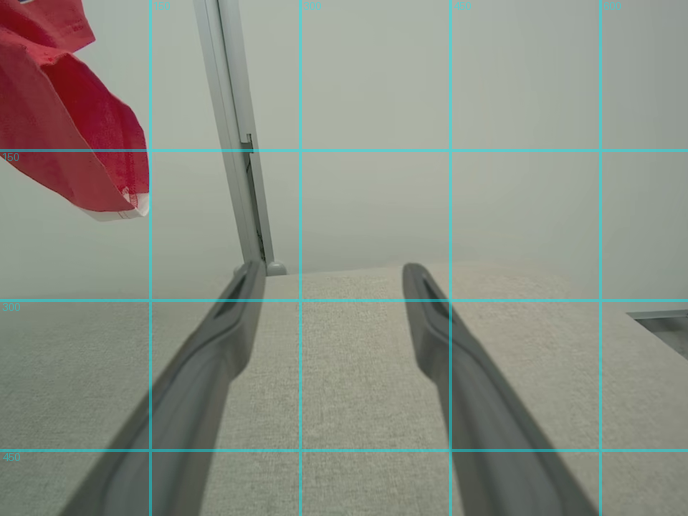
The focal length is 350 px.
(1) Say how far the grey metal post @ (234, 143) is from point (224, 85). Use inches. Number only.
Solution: 3.8
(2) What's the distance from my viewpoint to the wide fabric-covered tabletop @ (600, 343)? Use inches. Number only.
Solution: 11.7
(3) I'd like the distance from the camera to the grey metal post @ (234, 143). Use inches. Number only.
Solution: 24.7
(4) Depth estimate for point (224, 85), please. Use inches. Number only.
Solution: 23.1
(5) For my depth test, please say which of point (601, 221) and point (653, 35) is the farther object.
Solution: point (601, 221)
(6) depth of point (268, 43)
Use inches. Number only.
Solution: 21.9
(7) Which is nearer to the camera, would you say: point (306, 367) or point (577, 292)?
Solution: point (306, 367)
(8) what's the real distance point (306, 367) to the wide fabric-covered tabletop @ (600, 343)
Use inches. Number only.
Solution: 9.8
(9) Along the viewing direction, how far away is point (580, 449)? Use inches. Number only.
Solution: 8.2
